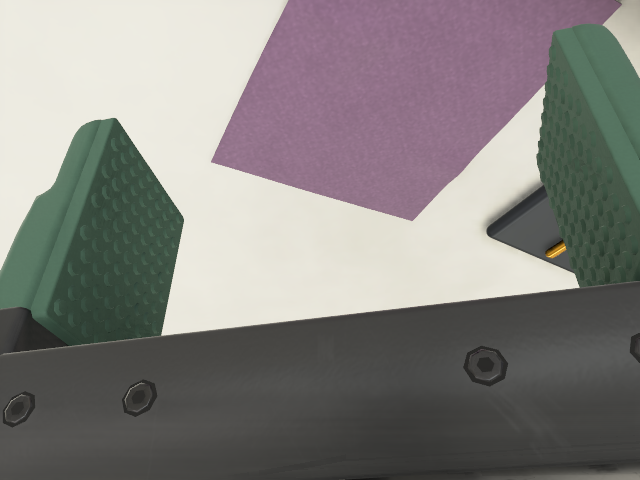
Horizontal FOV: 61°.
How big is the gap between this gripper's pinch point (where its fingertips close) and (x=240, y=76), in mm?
157

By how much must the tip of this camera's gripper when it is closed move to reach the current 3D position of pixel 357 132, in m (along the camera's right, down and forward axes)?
(0.017, -0.036, 0.170)

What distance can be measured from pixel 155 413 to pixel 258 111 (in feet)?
0.774

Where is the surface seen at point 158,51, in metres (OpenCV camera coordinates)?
(-0.077, -0.090, 0.256)

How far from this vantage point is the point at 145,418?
0.067 meters

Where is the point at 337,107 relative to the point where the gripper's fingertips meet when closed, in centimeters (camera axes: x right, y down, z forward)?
(0.5, -4.6, 15.6)

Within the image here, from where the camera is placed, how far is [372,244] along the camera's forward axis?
15.04 inches

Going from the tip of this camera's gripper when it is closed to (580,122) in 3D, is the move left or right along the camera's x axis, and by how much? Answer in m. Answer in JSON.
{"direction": "right", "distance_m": 0.043}

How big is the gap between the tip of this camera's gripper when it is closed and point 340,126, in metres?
0.171

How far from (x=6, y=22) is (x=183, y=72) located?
7.9 cm

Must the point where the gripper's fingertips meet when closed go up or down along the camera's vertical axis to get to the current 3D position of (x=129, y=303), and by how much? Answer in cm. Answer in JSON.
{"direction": "down", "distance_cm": 3.8}

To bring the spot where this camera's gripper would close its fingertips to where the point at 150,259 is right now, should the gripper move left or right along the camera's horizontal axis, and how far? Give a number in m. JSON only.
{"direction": "left", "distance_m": 0.045}

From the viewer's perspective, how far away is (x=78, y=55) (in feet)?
0.841

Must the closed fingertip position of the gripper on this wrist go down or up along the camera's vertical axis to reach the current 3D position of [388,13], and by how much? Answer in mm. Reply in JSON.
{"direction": "up", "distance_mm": 79}

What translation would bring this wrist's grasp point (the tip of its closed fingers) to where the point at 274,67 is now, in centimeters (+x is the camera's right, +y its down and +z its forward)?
(-2.6, -6.1, 13.5)

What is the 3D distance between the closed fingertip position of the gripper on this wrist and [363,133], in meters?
0.176

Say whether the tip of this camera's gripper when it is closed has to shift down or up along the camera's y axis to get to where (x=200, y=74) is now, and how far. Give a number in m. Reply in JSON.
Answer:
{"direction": "up", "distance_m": 0.058}

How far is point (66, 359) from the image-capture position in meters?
0.076

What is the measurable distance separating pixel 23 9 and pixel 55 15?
0.013 meters

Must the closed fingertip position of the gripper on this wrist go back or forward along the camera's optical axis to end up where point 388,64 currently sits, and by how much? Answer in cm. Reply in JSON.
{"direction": "forward", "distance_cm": 13.6}
